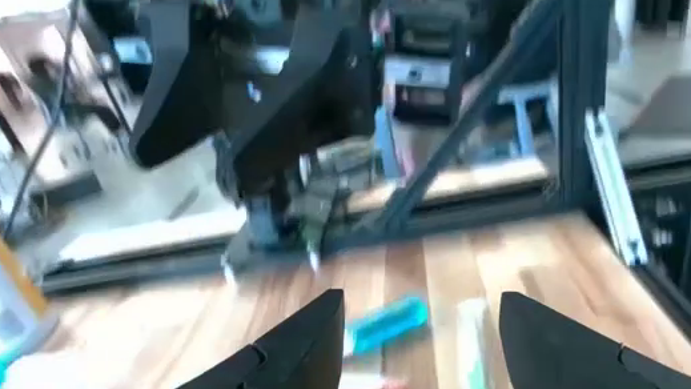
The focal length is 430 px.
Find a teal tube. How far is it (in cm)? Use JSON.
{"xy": [388, 323], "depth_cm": 36.6}
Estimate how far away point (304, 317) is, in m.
0.09
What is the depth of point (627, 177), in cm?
49.6
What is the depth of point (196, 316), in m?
0.46
